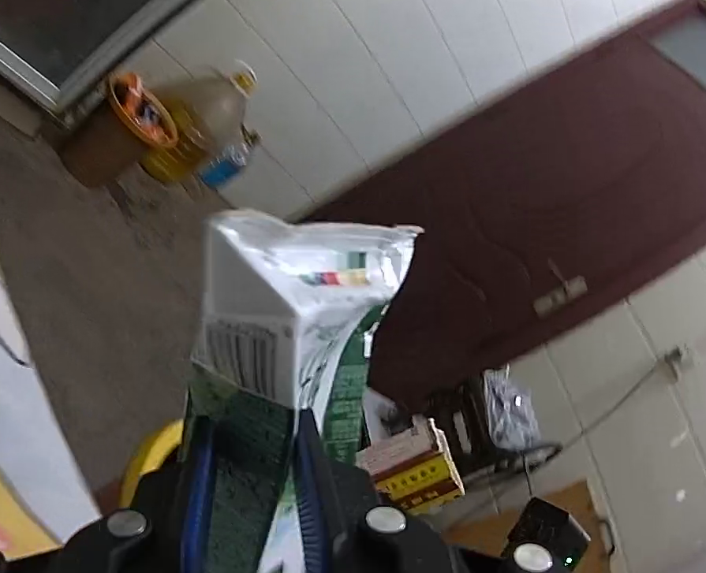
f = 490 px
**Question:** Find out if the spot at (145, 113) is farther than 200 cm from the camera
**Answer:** Nope

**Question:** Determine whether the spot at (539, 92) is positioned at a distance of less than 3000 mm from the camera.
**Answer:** Yep

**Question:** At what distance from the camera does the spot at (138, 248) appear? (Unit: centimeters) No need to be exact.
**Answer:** Approx. 132 cm

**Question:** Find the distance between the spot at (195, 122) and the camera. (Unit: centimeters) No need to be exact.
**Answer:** Approx. 155 cm

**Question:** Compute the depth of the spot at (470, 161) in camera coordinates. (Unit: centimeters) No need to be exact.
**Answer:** Approx. 190 cm

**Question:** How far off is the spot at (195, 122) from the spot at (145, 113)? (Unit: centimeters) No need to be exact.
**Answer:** Approx. 34 cm

